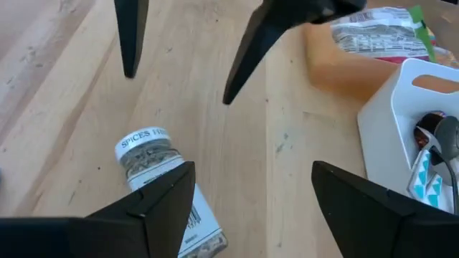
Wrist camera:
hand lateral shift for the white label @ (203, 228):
left 1.1 inches
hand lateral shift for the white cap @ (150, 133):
left 2.9 inches
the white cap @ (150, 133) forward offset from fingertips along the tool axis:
2.8 inches
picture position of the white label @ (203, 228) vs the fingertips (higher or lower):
lower
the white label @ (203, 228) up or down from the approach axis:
down
